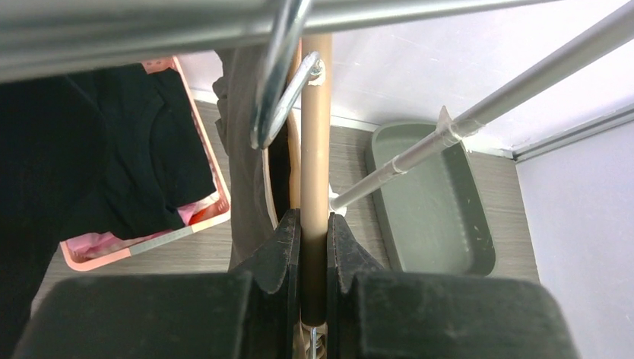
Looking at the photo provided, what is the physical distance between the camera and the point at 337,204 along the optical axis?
57.7 cm

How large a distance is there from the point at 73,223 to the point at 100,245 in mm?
46

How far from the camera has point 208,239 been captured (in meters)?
0.535

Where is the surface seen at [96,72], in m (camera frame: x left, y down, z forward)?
(0.311, -0.151, 0.459)

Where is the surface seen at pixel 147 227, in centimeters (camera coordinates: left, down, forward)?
(23.0, 6.5, 44.1)

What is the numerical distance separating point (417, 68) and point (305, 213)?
0.537 meters

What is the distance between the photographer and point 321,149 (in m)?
0.114

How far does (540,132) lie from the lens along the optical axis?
0.829 metres

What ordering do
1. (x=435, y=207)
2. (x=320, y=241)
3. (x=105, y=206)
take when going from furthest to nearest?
(x=435, y=207) > (x=105, y=206) > (x=320, y=241)

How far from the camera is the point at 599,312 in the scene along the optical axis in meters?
0.736

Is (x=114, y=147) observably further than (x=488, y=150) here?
No

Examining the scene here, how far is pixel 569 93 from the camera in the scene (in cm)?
66.1

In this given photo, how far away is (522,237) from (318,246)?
0.893m

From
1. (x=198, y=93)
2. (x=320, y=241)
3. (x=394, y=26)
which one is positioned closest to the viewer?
(x=320, y=241)

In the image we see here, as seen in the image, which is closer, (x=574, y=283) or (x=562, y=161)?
(x=574, y=283)

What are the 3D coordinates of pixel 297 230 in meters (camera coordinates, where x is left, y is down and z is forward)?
(0.007, 0.018, 0.119)

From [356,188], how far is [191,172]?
0.245 metres

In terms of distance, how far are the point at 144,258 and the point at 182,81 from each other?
27.6 cm

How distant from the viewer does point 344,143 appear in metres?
0.703

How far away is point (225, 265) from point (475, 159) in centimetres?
67.5

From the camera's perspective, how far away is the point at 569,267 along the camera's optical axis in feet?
2.626

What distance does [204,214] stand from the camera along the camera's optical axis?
48.5 cm
